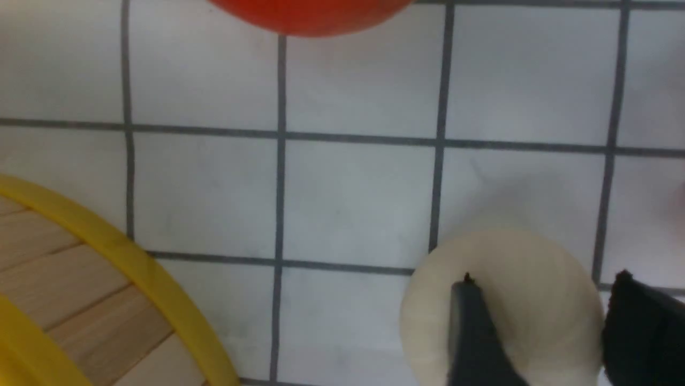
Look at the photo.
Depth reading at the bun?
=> 115 millimetres
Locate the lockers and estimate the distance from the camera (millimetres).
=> Not in frame
